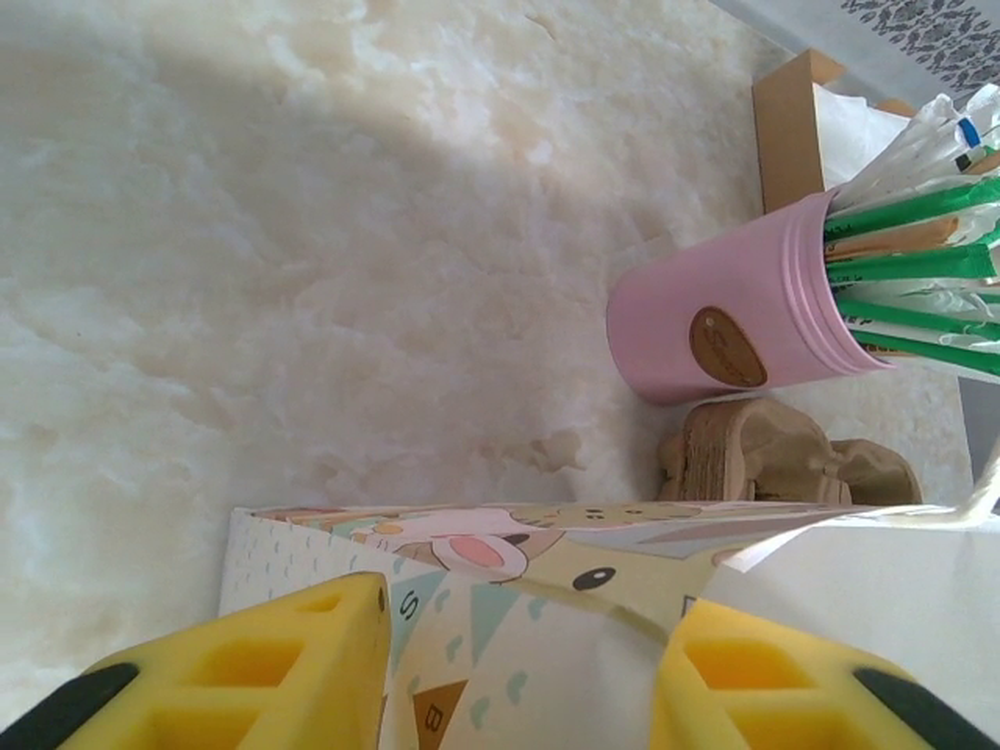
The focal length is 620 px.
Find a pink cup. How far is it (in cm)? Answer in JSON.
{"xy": [735, 313], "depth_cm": 34.2}
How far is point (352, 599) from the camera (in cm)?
8.0
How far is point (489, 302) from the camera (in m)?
0.38
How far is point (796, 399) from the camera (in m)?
0.53
